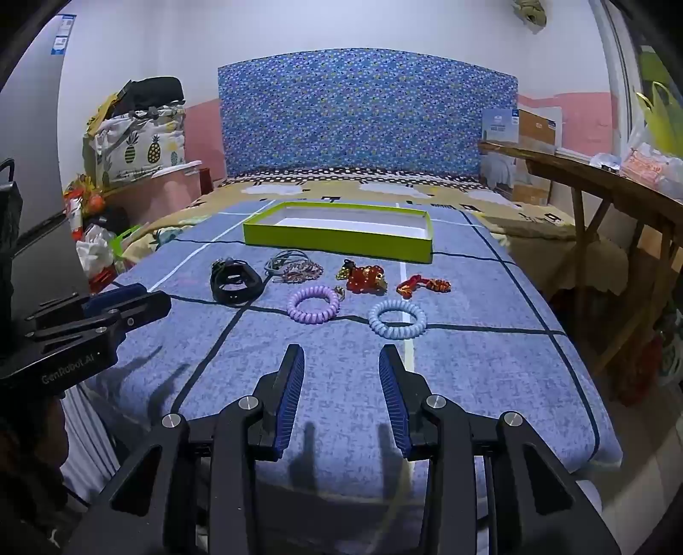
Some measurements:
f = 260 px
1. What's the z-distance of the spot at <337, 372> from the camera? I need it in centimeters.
18.1
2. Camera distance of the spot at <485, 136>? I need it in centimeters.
123.2
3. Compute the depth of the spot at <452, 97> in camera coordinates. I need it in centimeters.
119.5
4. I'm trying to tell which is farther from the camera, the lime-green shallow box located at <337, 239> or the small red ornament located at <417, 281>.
lime-green shallow box
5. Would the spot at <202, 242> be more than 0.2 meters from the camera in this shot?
yep
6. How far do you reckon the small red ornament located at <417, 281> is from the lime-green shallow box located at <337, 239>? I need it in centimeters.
12.5
